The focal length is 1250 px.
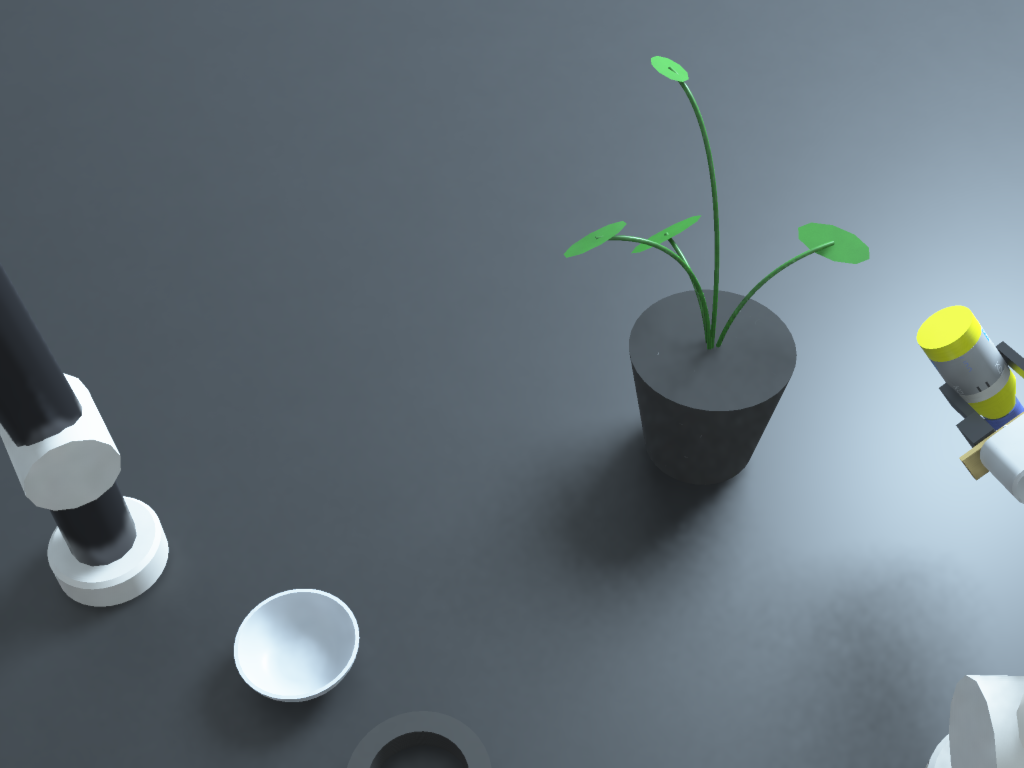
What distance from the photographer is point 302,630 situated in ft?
3.380

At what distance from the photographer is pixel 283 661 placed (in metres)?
1.012

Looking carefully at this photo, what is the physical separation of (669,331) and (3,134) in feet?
2.913

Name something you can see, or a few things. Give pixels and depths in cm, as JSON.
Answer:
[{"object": "bowl", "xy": [296, 645], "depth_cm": 102.2}]

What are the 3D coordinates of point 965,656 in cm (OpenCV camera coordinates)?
(36.5, 22.0, 100.7)

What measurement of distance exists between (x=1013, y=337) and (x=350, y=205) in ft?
2.333

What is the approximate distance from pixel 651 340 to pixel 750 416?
107mm

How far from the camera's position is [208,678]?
1008 mm

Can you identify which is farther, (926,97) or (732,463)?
(926,97)

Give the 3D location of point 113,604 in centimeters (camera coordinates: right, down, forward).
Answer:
(-33.5, 18.5, 105.0)

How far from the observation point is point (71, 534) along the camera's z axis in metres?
1.009

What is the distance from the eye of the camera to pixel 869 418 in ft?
3.850

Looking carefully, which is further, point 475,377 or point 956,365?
point 475,377

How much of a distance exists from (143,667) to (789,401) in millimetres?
627

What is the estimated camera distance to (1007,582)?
1.052m

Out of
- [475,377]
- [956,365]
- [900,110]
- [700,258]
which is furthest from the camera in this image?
[900,110]

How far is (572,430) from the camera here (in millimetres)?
1171

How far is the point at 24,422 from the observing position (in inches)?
35.34
